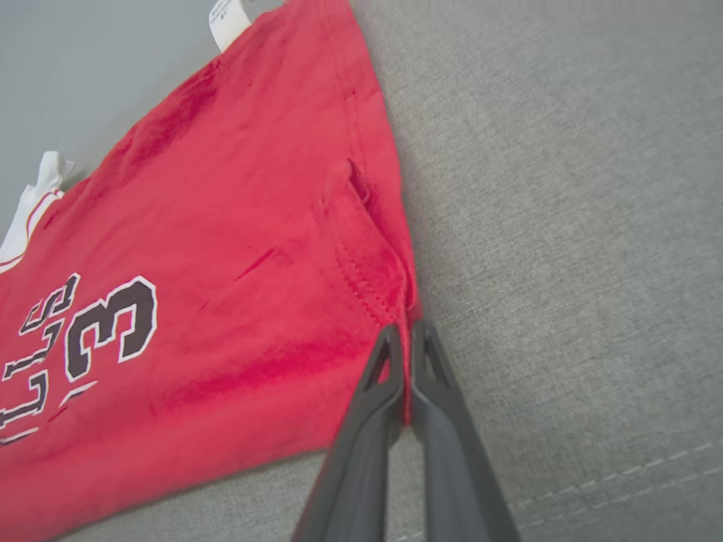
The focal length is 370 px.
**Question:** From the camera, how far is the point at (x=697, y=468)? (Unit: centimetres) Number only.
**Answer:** 7.1

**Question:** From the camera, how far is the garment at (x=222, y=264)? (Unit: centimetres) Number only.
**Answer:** 17.3

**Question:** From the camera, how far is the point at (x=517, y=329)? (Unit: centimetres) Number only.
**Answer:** 10.3

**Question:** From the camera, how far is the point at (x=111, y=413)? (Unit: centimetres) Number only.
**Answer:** 16.8

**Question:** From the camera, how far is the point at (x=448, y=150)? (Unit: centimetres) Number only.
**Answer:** 14.1

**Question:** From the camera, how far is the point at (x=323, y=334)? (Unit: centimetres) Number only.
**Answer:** 12.8

